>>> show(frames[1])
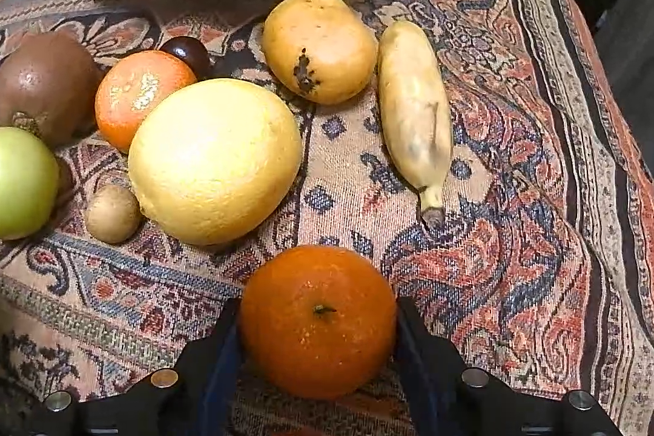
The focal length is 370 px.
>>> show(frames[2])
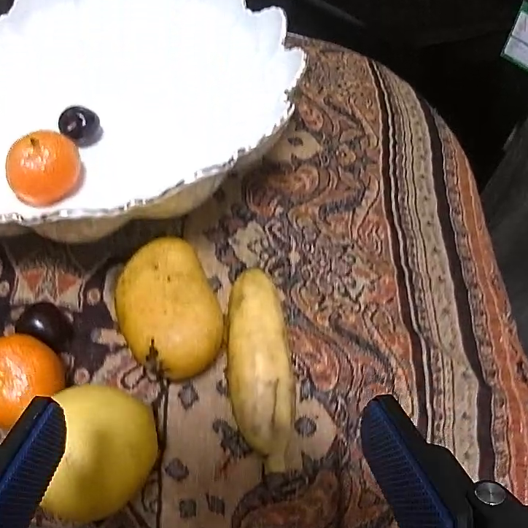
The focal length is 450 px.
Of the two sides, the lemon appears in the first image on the left.
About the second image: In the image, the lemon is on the left.
